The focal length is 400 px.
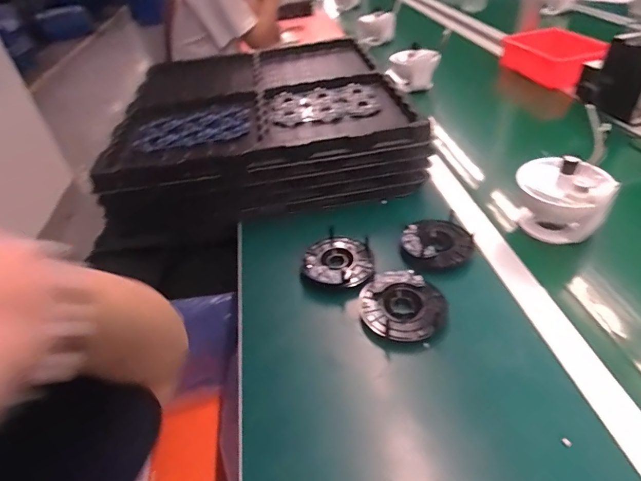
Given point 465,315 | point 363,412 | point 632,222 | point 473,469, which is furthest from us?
point 632,222

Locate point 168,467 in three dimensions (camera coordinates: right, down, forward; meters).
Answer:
(-0.308, 0.461, 0.818)

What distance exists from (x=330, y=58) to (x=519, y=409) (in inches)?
38.03

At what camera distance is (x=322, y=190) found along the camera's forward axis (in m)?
0.68

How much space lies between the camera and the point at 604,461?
1.166 feet

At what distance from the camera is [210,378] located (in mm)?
839

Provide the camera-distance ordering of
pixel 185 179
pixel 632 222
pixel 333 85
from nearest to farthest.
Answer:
1. pixel 185 179
2. pixel 333 85
3. pixel 632 222

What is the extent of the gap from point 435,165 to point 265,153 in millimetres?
284

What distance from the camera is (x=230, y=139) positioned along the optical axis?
72.4 centimetres

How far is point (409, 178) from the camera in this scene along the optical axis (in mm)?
685

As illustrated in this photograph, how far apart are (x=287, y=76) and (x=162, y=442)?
881 mm

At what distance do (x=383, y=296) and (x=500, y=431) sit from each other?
0.19 metres

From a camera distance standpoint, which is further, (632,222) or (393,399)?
(632,222)

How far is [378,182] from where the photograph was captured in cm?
68.5

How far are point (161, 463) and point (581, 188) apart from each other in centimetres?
89.4

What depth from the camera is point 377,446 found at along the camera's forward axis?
15.31 inches

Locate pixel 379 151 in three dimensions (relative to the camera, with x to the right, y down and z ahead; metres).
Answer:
(0.096, -0.145, 0.654)

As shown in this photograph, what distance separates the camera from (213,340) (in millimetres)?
793

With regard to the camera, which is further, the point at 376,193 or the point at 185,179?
the point at 376,193

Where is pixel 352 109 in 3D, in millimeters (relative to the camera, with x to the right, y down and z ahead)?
(60, -248, 765)

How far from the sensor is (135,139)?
740 mm

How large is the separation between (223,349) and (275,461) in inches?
17.84

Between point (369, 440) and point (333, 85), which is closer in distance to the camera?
point (369, 440)
